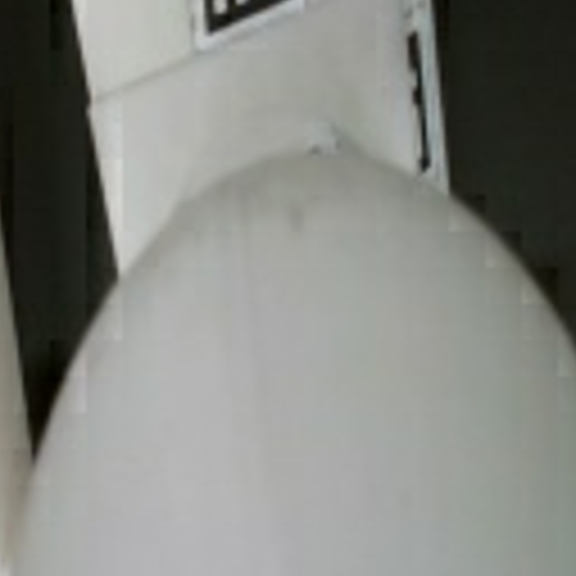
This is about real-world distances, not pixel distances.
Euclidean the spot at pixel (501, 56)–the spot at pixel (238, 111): 0.09 m
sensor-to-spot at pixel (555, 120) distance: 0.19 m
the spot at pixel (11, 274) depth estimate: 0.20 m
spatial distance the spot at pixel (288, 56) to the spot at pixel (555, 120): 0.10 m
